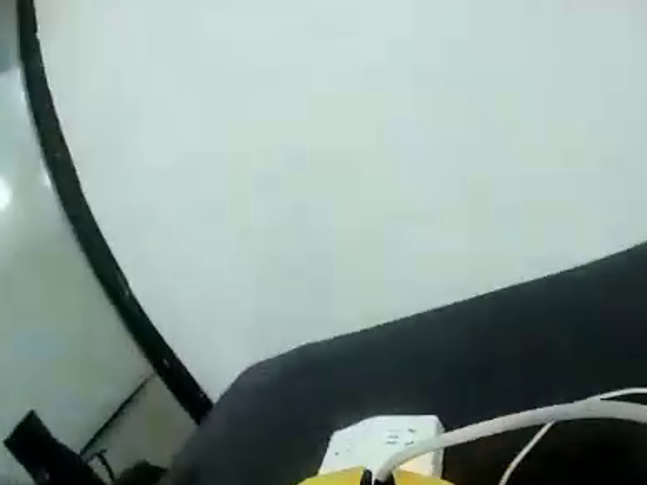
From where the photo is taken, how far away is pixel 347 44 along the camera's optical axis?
0.388 meters

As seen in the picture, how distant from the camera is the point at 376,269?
1.586ft

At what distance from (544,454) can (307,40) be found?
498mm

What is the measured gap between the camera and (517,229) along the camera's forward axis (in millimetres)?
388

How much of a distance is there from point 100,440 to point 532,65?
933 mm

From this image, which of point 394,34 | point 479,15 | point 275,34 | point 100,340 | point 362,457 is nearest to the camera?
point 362,457

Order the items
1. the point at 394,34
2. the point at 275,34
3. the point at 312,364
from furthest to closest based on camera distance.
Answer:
the point at 312,364
the point at 275,34
the point at 394,34

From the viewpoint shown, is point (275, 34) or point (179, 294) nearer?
point (275, 34)

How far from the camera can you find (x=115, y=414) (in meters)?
0.591

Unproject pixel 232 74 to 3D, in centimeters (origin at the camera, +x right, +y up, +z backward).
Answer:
(-13.7, 24.4, -45.8)

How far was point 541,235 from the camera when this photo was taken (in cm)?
37.8

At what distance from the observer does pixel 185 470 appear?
0.392 m

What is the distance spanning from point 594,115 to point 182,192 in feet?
1.970

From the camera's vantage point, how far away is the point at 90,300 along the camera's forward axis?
0.655m

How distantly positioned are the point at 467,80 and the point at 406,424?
0.363m

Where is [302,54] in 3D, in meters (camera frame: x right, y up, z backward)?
(-0.036, 0.246, -0.413)

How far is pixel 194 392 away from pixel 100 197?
0.489m

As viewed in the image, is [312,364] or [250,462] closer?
[250,462]

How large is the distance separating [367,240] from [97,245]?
24.14 inches

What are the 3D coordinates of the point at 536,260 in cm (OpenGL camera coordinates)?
(26.8, -1.5, -39.1)

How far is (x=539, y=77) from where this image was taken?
1.034 feet

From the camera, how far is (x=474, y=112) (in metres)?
0.362
